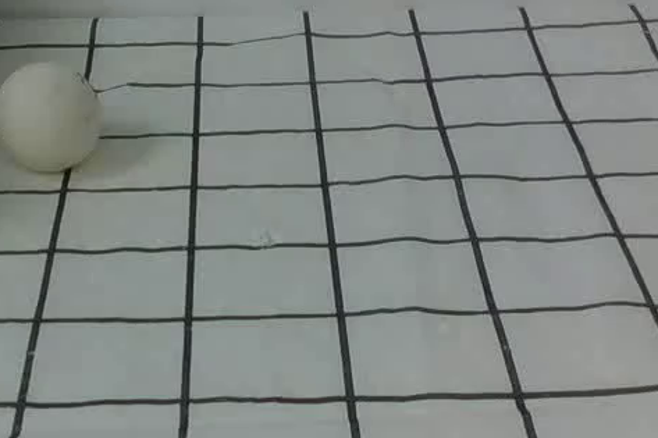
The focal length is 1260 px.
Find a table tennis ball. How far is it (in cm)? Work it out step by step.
Location: (43, 103)
Endpoints: (46, 63), (46, 171)
Apparent size = 171 - 63 = 108 px
Physical size ≈ 3.9 cm
Depth = focal length * physical size / apparent size = 1260 * 3.9 / 108 = 45.5 cm
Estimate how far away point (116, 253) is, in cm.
42.6
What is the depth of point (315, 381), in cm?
36.6
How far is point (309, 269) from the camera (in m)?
0.414
